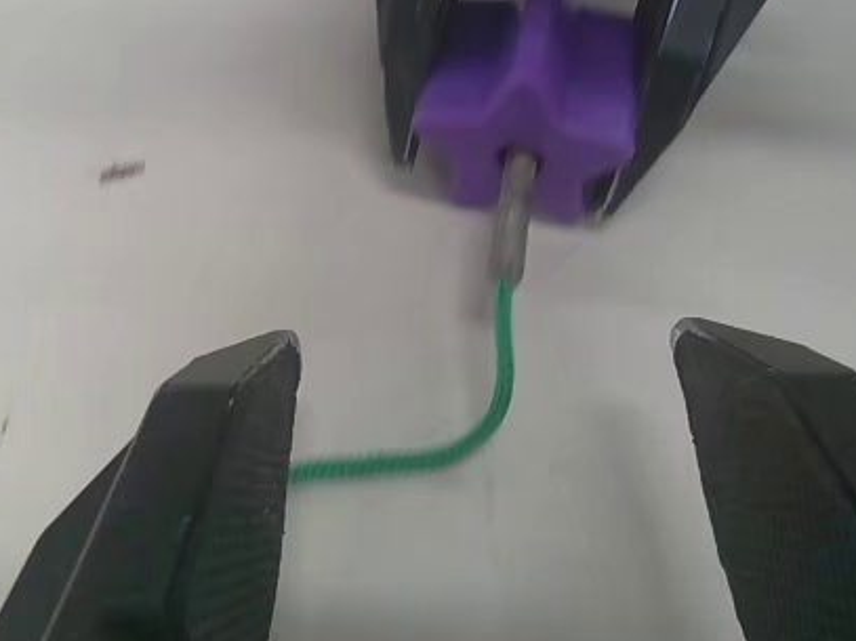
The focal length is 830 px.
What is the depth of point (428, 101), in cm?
12.4
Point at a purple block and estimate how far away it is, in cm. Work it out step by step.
Position in the image: (537, 78)
Opposite edges: (436, 69), (635, 101)
Span in pixels = sqrt((635 - 436)^2 + (101 - 69)^2) = 202 px
Actual span ≈ 3.0 cm
Depth = focal length * actual span / span in pixels = 830 * 3.0 / 202 = 12.3 cm
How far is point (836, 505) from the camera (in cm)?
6.3
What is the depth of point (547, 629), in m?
0.103
